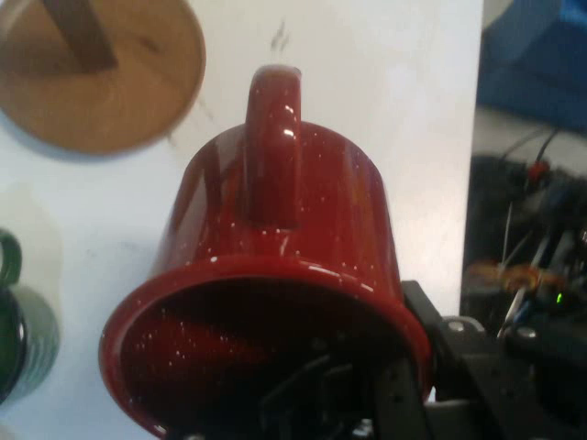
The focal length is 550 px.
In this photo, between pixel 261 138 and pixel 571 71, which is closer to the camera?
pixel 261 138

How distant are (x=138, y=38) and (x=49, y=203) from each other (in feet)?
0.42

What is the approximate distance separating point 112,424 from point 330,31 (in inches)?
12.35

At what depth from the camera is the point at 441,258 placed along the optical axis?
0.40 meters

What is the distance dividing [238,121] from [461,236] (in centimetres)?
18.0

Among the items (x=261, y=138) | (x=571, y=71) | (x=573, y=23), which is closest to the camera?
(x=261, y=138)

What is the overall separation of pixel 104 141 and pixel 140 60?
2.46 inches

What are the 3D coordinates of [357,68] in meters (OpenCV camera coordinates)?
(0.046, -0.112, 0.413)

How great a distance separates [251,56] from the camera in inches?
16.04

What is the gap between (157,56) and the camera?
38.4 cm

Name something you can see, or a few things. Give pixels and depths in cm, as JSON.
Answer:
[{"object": "green mug", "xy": [18, 324], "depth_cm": 29.1}]

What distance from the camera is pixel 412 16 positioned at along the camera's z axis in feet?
1.39

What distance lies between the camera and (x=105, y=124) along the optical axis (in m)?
0.37

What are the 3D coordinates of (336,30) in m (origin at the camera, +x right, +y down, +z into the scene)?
(0.031, -0.141, 0.417)

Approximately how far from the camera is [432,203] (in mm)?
401

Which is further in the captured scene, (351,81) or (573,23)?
(573,23)

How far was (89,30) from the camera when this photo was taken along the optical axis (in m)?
0.33

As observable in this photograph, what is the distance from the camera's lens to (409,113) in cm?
41.1
